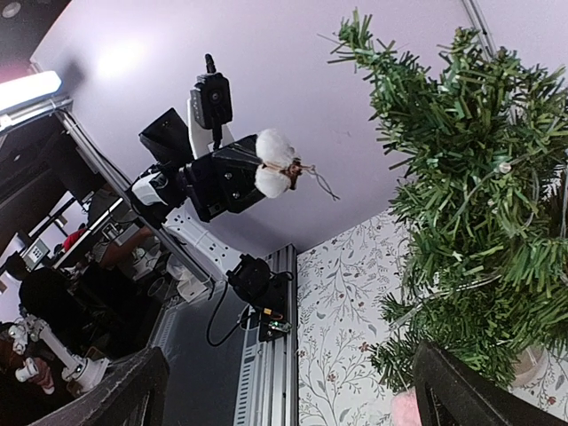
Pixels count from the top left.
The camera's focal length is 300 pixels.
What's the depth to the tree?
Roughly 137 mm.
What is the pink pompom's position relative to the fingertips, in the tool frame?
It's 108 mm right, 171 mm down and 57 mm forward.
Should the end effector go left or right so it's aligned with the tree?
Right, I think.
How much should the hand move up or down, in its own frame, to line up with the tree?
Shift 68 mm up to line up.
